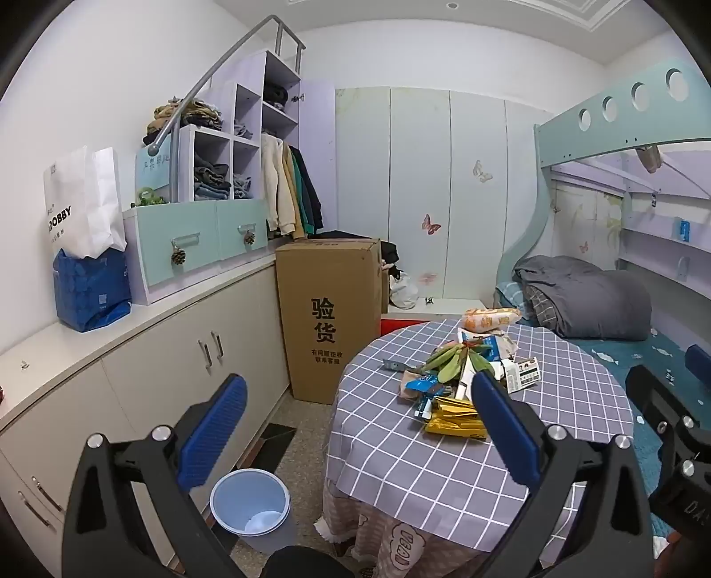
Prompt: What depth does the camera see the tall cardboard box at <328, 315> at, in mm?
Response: ~1236 mm.

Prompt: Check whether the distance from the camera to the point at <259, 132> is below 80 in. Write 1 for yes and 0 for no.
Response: 1

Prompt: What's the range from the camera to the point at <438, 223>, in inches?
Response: ~67.0 in.

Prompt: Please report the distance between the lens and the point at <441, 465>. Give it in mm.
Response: ~278 mm.

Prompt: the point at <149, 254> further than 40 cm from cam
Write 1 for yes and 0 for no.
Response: 1

